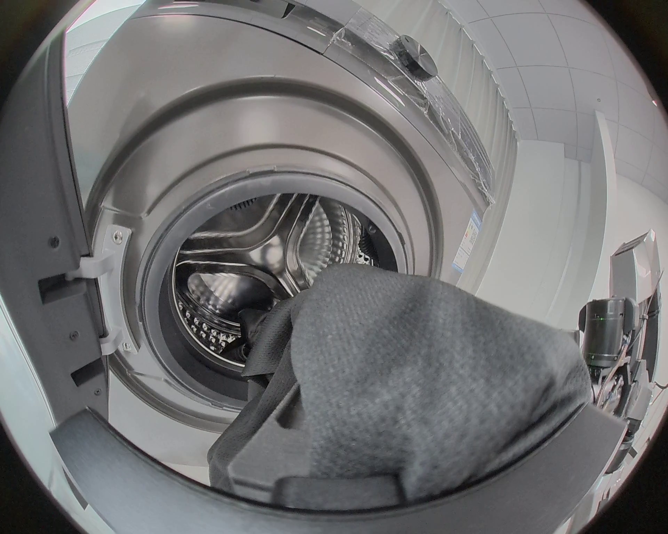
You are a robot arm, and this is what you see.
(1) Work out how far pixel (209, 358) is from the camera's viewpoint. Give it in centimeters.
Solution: Pixel (209, 358) is at a depth of 21.4 centimeters.
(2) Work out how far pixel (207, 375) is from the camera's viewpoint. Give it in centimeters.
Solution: Pixel (207, 375) is at a depth of 18.8 centimeters.
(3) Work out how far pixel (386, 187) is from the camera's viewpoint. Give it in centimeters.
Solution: Pixel (386, 187) is at a depth of 17.8 centimeters.
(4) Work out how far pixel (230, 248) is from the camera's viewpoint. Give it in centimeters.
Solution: Pixel (230, 248) is at a depth of 38.5 centimeters.
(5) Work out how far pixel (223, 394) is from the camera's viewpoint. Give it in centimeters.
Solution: Pixel (223, 394) is at a depth of 18.2 centimeters.
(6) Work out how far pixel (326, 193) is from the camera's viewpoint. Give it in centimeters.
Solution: Pixel (326, 193) is at a depth of 14.8 centimeters.
